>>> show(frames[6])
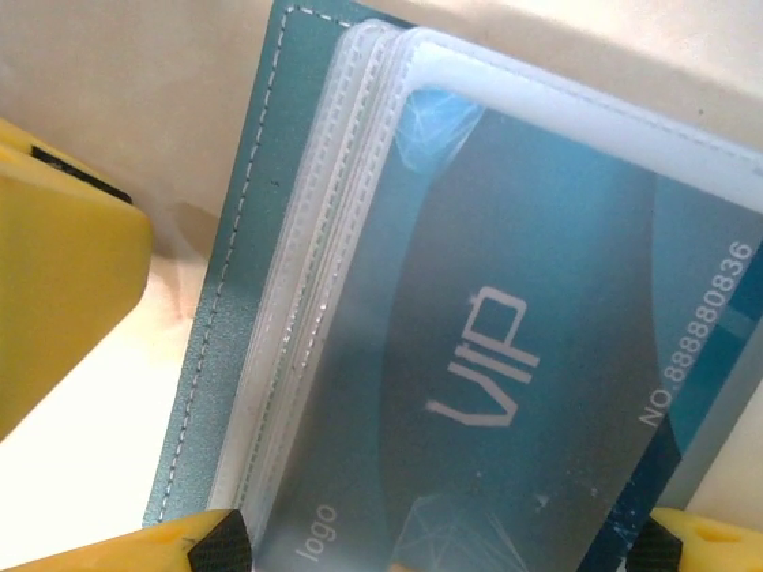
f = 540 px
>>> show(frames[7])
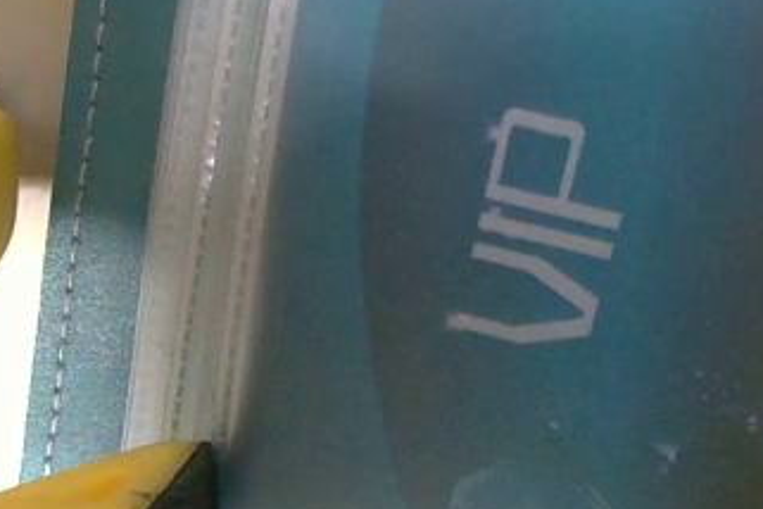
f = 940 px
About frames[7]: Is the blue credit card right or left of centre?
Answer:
right
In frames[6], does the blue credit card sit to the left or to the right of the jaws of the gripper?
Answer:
right
